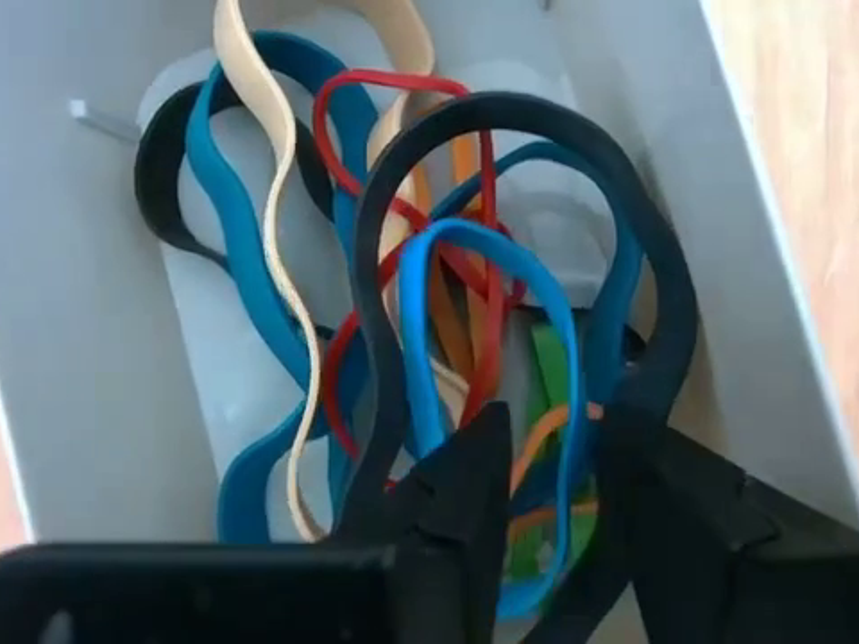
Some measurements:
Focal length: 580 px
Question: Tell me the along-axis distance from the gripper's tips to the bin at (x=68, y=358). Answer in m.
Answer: approx. 0.018 m

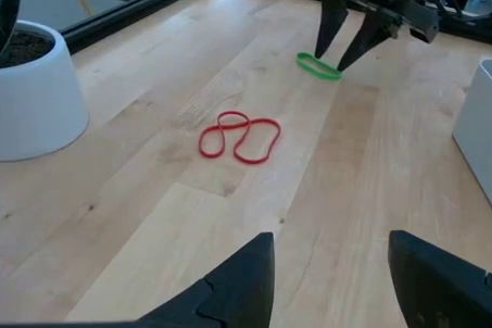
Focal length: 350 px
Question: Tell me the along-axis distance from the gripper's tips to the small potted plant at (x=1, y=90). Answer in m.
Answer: approx. 0.144 m

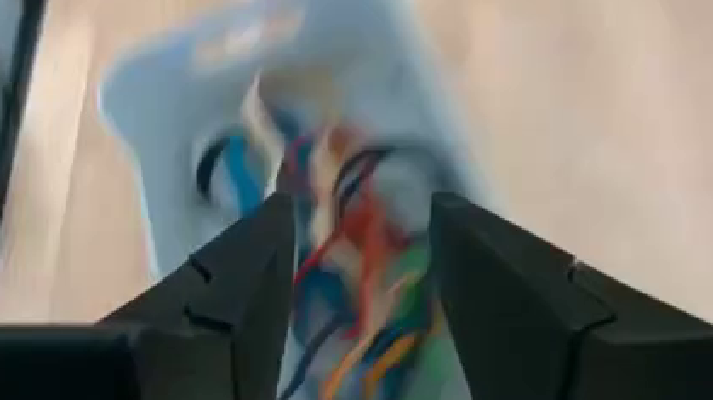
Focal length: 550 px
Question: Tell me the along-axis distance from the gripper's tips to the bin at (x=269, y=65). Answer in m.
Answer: approx. 0.179 m

